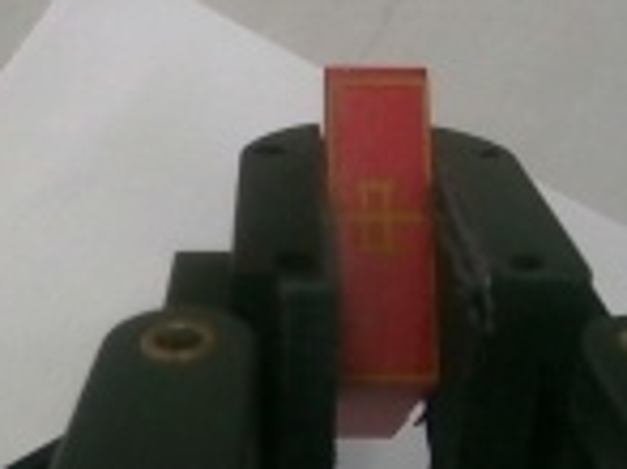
the red stamp at pixel (x=381, y=249) → the white paper at pixel (x=40, y=317) length - 3 inches
the spot at (x=245, y=74) → the spot at (x=300, y=445) length - 4 inches
the spot at (x=398, y=23) → the spot at (x=57, y=249) length - 3 inches
the spot at (x=258, y=66) → the spot at (x=518, y=454) length - 4 inches
the red stamp at pixel (x=381, y=249) or the white paper at pixel (x=40, y=317) nearer camera - The red stamp
the spot at (x=258, y=66) camera depth - 7 inches
farther from camera (the spot at (x=300, y=445) vs the spot at (x=219, y=14)) - The spot at (x=219, y=14)
